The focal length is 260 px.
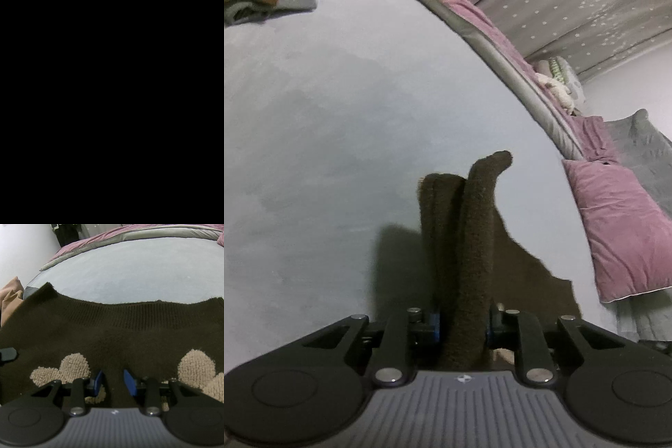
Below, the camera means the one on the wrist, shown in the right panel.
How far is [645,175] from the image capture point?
103.0cm

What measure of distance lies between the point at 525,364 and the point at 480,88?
69.1 centimetres

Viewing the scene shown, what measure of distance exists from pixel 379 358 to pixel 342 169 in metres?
0.20

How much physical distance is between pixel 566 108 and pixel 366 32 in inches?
39.89

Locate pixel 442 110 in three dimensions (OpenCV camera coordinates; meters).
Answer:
(-0.011, -0.193, 0.407)

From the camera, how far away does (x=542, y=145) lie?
33.24 inches

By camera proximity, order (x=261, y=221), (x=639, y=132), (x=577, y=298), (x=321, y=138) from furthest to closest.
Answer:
(x=639, y=132) → (x=577, y=298) → (x=321, y=138) → (x=261, y=221)

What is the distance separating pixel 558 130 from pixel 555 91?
224 mm

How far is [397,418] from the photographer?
0.04m

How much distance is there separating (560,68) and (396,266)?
219.1 cm

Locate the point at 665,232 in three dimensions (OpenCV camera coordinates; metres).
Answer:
(0.720, 0.016, 0.633)

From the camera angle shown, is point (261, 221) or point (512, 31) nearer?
point (261, 221)

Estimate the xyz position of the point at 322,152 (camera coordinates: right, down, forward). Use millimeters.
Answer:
(-116, -66, 211)

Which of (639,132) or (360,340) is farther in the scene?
(639,132)

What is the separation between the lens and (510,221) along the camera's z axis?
1.377 ft

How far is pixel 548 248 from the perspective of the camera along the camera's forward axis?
503 mm

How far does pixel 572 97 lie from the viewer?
156.2cm

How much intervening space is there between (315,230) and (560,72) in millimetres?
2154

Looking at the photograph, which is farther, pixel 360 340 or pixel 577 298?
pixel 577 298

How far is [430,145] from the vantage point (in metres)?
0.34

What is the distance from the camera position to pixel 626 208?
2.411 feet

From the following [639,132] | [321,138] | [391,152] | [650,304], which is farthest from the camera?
[639,132]

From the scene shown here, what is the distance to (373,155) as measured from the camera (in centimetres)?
25.8
